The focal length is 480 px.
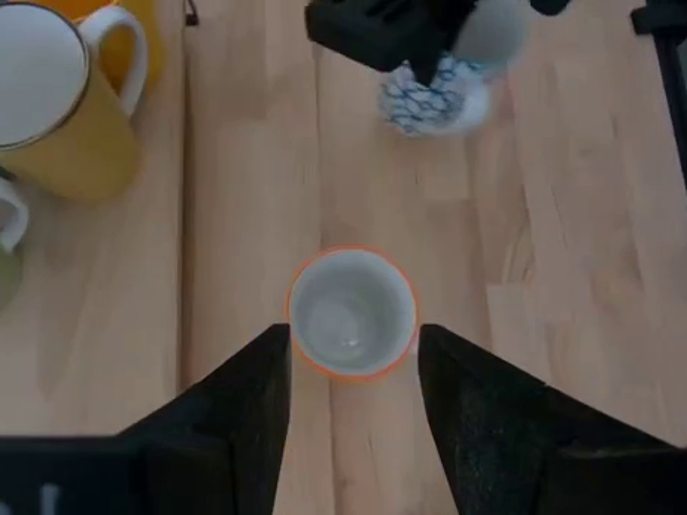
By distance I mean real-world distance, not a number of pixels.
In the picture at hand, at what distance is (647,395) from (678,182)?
198 millimetres

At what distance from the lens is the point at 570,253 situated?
1.427 ft

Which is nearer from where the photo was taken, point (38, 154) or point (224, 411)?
point (224, 411)

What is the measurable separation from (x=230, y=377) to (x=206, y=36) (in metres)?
0.47

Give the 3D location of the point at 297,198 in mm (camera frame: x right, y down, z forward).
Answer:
(-42, -52, 431)

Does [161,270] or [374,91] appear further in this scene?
[374,91]

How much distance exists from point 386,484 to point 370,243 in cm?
19.8

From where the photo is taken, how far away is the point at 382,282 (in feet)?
1.06

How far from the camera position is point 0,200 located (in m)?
0.29

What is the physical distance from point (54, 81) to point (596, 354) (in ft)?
1.47

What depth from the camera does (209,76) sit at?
1.489ft

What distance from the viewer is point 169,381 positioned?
0.34m

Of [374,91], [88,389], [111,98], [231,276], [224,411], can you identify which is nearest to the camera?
[224,411]

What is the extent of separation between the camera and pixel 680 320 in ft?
1.40

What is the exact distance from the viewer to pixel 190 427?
0.198 ft

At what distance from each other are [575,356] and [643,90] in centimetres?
27.0

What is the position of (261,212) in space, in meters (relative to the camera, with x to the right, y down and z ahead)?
(-0.073, -0.040, 0.425)

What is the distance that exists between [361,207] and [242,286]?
0.412 ft

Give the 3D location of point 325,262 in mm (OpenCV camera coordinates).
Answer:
(-12, 3, 313)

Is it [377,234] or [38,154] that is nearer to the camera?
[38,154]

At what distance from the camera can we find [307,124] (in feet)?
1.47

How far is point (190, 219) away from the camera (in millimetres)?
419

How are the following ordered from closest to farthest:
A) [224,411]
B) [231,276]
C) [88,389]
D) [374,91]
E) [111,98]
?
1. [224,411]
2. [111,98]
3. [88,389]
4. [231,276]
5. [374,91]
